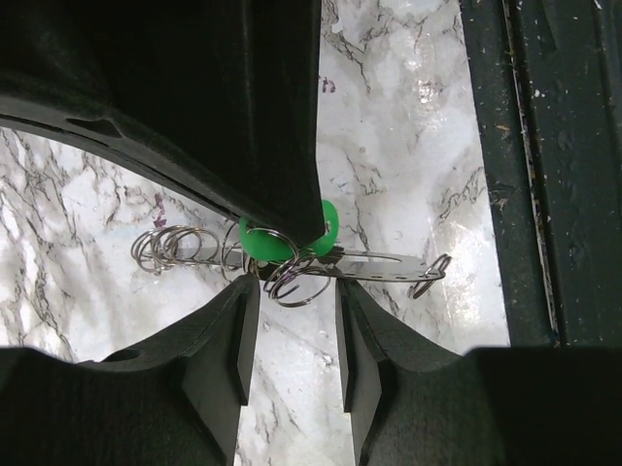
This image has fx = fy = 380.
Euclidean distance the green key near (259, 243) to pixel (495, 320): 7 inches
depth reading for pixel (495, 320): 9 inches
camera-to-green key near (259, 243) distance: 5 inches
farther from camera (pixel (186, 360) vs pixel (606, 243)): Pixel (606, 243)
